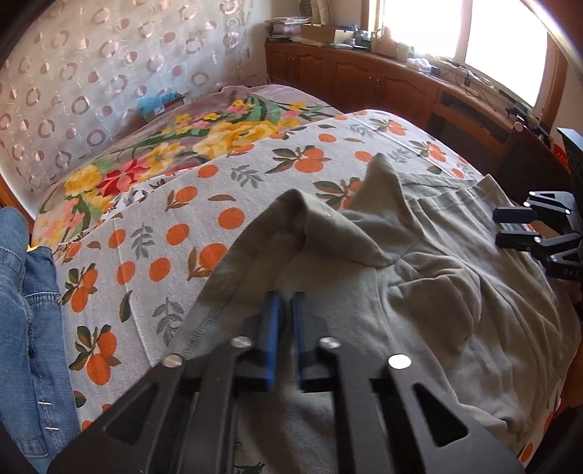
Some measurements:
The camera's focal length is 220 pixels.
Q1. Relative to the camera, is pixel (350, 61) nearer than the floral blanket near (182, 146)?
A. Yes B. No
A1. B

Q2. camera to the wooden cabinet near (382, 80) distance pls
A. 628 millimeters B. 409 millimeters C. 964 millimeters
A2. C

Q3. Pixel (321, 94) or pixel (443, 295), which one's closer?
A. pixel (443, 295) B. pixel (321, 94)
A3. A

